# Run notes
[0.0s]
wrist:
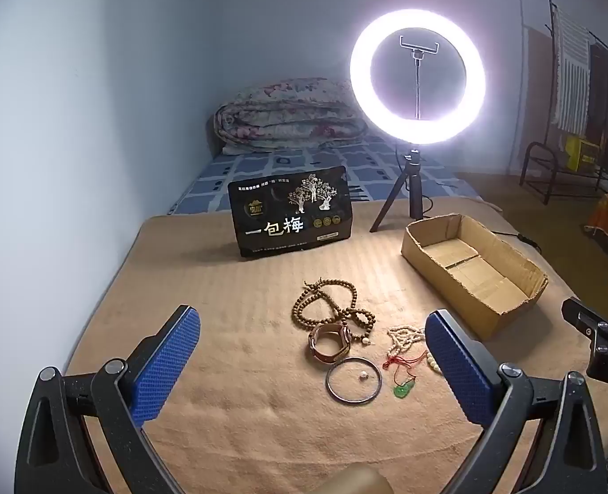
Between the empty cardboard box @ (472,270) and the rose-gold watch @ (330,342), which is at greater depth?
The empty cardboard box.

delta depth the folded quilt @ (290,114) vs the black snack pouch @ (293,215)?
Around 591 millimetres.

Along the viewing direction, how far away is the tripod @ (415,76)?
Around 394 millimetres.

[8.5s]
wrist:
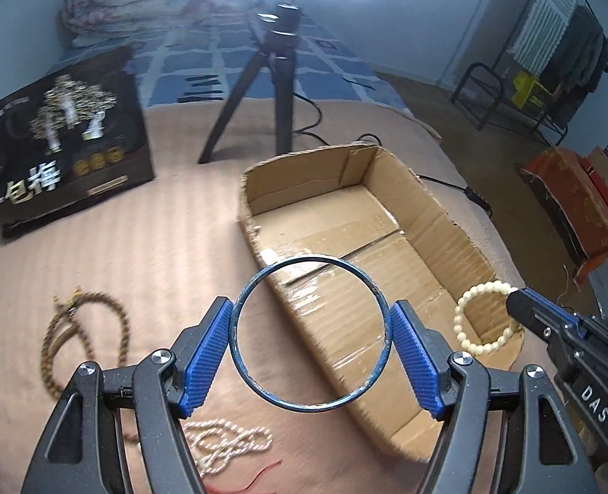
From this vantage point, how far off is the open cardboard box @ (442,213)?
Around 246 millimetres.

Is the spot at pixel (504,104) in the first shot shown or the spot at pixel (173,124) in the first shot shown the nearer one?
The spot at pixel (173,124) in the first shot shown.

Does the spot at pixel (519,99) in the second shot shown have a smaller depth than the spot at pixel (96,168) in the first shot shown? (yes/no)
No.

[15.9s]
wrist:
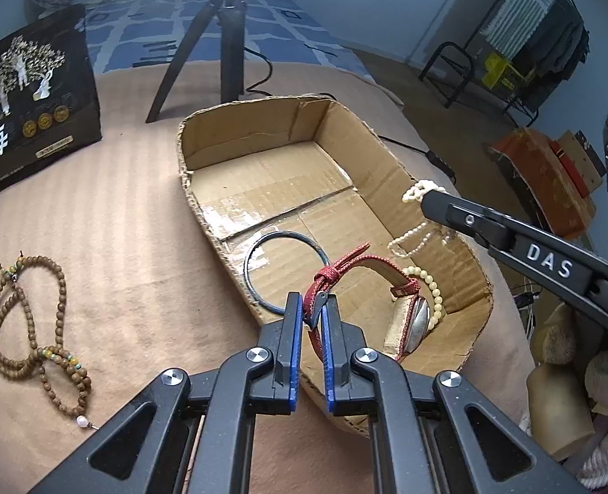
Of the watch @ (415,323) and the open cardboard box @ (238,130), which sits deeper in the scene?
The open cardboard box.

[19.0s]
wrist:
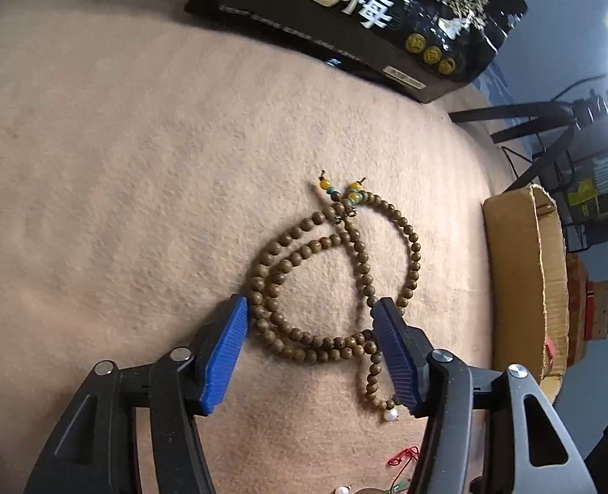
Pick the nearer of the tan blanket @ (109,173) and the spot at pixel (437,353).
The spot at pixel (437,353).

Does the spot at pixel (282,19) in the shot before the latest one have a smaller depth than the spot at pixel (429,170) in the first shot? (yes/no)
Yes.

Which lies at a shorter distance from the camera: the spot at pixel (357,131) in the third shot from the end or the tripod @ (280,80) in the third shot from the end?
The tripod @ (280,80) in the third shot from the end.

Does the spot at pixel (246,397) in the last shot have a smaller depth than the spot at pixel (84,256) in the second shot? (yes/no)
Yes.

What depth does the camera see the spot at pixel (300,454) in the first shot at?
Around 239 millimetres.

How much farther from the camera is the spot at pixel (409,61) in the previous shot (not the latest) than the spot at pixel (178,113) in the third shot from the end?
1253 millimetres.

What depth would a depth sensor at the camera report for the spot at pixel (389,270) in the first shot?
Around 484 millimetres.

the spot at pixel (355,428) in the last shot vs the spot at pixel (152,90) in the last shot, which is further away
The spot at pixel (355,428) in the last shot.

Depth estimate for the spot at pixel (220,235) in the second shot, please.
Around 252 millimetres.

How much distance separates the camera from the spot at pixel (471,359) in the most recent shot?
Around 197 millimetres.

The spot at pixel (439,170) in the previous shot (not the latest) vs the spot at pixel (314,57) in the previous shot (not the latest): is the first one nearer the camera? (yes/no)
Yes.

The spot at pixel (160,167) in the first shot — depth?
Around 724 millimetres.

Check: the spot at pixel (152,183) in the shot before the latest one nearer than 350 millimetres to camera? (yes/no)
Yes.

